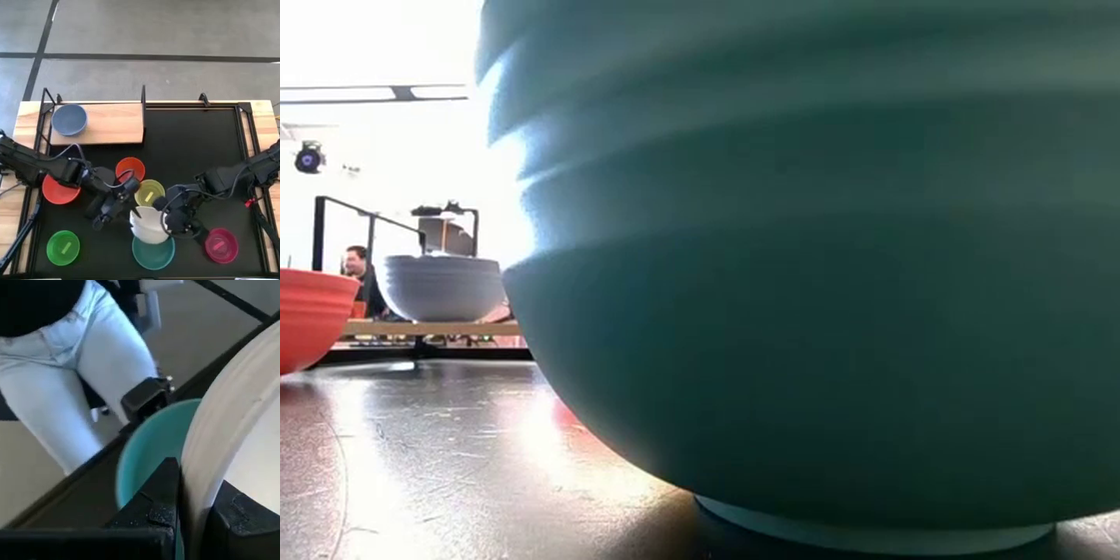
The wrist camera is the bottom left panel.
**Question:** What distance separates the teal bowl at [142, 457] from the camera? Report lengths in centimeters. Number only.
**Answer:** 25.6

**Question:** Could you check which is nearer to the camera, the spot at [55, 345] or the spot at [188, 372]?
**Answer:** spot at [55, 345]

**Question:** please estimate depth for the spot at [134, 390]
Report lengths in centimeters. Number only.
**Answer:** 29.6

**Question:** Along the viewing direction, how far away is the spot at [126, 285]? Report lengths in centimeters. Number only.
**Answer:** 84.9

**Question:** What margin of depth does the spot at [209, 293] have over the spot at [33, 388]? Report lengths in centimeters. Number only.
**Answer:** 95.3

